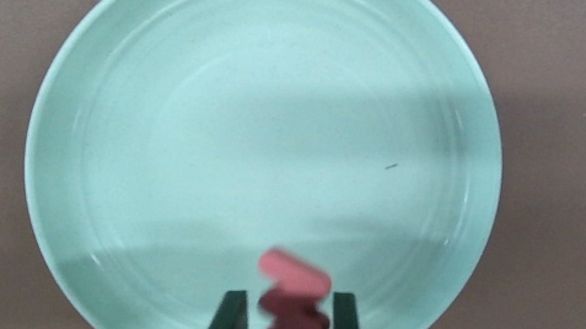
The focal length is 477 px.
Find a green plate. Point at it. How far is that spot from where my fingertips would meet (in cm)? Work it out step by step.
Where the fingertips would meet: pixel (292, 322), depth ≈ 16.4 cm
Green plate: pixel (261, 97), depth ≈ 21.2 cm
Forward = object depth - fingertip depth = 21.2 - 16.4 = 4.8 cm
Right of the fingertips ≈ -1.7 cm
Down from the fingertips ≈ -8.3 cm
Straight-line distance = sqrt(forward^2 + right^2 + down^2) = sqrt(4.8^2 + (-1.7)^2 + (-8.3)^2) = 9.7 cm
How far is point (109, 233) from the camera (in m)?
0.21
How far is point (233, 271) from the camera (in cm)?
22.7
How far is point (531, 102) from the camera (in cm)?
23.4
